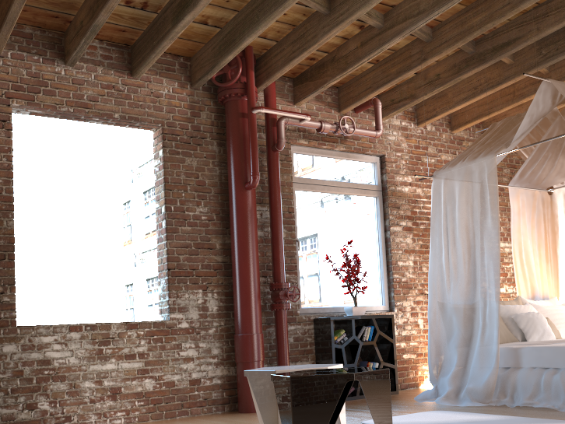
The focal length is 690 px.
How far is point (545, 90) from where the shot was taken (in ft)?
18.9

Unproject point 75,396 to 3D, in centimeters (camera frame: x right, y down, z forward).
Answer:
(-170, 152, 561)

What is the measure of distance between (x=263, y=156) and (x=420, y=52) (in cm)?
182

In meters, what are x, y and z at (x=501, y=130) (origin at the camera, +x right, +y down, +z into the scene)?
(2.06, -0.77, 6.48)

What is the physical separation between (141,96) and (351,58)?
1966 mm

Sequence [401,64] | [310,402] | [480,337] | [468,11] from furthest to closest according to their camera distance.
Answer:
[401,64]
[468,11]
[480,337]
[310,402]

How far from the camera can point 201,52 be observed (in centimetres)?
658

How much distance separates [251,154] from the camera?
6.42 meters

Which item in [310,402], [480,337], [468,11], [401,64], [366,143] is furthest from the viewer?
[366,143]

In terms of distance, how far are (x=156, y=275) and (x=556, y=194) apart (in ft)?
92.8

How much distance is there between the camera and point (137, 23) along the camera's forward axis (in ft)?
19.9

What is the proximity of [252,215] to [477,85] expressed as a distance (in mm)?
2969

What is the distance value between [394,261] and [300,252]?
123 centimetres

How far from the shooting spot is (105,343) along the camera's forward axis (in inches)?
229

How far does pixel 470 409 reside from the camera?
211 inches

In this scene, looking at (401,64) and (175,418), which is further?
(401,64)

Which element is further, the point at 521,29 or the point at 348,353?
the point at 348,353

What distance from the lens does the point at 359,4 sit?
5.55 m

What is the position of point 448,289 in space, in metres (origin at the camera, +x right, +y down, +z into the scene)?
(1.49, 0.70, 6.07)

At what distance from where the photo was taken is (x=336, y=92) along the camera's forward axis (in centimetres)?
770

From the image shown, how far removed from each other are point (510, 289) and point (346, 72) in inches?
153

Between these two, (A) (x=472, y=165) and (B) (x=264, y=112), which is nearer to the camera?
(A) (x=472, y=165)

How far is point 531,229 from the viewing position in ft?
23.5
